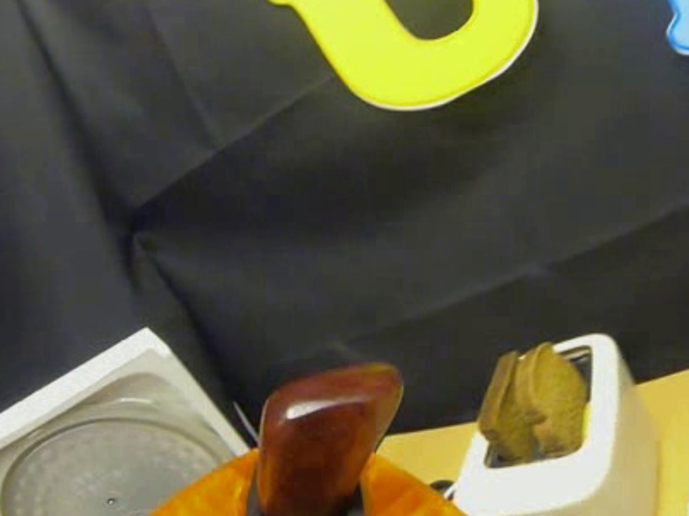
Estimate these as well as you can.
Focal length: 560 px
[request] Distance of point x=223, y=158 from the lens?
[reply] roughly 80.5 cm
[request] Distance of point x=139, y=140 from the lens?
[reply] roughly 86.0 cm
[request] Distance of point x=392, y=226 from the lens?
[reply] roughly 75.2 cm
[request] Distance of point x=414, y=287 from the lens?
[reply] roughly 76.5 cm
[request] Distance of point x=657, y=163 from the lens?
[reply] roughly 57.6 cm
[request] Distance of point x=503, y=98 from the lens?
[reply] roughly 62.6 cm
